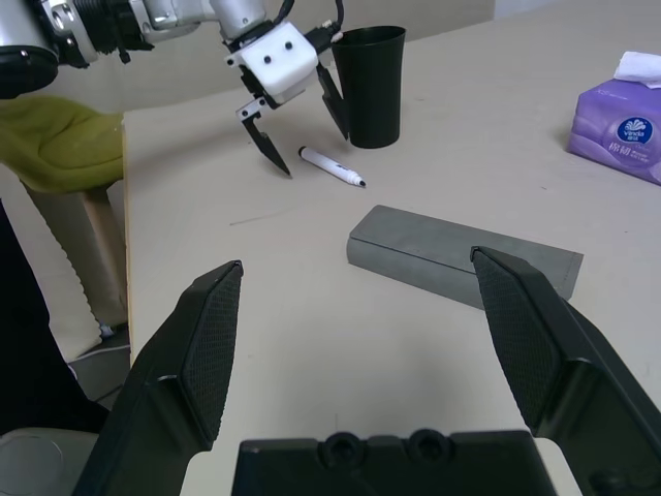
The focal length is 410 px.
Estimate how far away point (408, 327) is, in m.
0.27
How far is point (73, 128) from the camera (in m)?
0.93
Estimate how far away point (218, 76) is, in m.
1.15
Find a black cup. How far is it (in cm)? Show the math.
Position in the image: (369, 85)
Edge pixels: (368, 27), (368, 148)
Apparent size = 148 − 27 = 121 px
Real size ≈ 13.4 cm
Depth = focal length × real size / apparent size = 410 × 13.4 / 121 = 45.4 cm
